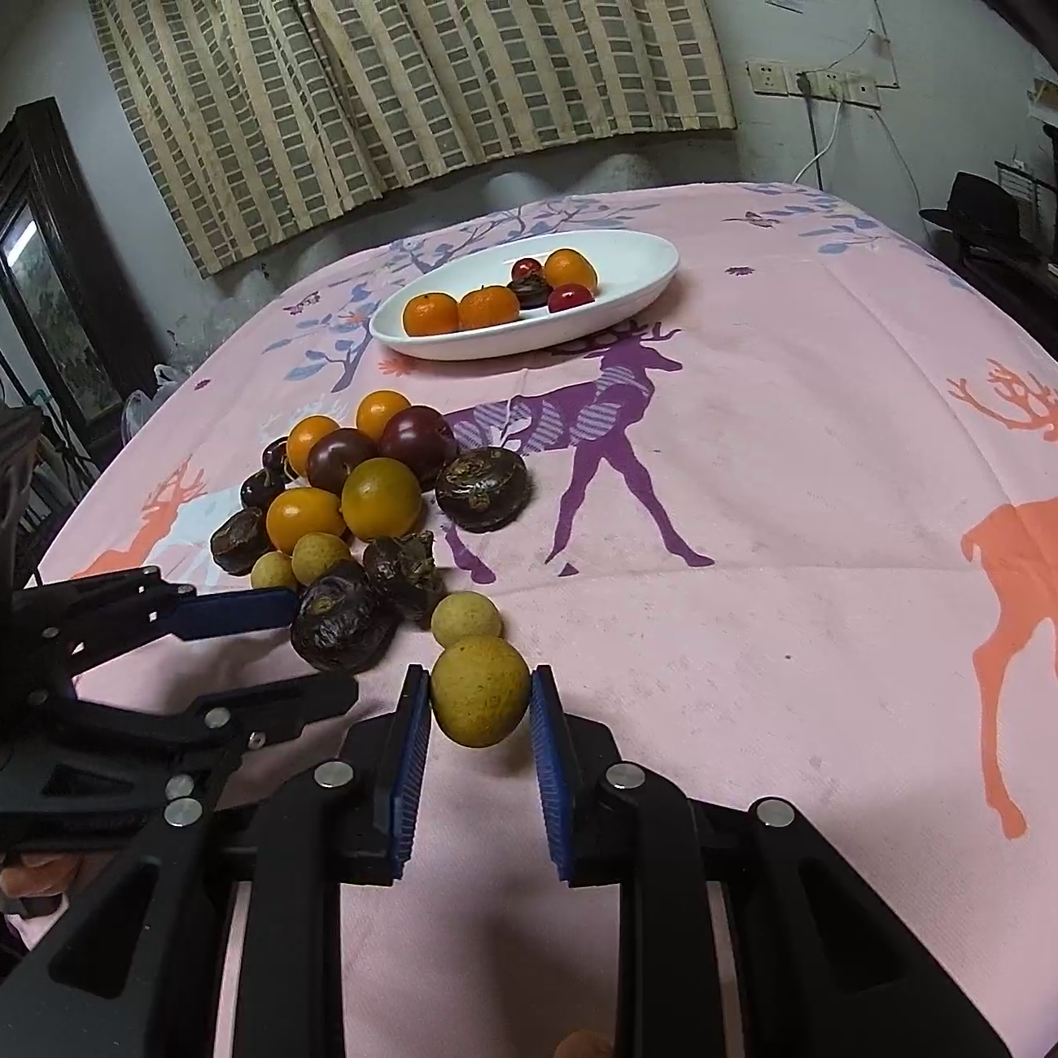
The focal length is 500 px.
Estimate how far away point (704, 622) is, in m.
0.152
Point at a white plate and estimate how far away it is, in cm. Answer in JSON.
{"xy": [633, 262], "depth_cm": 36.3}
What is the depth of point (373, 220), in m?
1.043
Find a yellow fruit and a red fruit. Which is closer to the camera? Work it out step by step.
Yellow fruit: at (479, 681), depth ≈ 11.7 cm
Red fruit: at (570, 295), depth ≈ 29.5 cm
Comparison: 11.7 < 29.5
Closer: yellow fruit
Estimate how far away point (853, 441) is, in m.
0.178
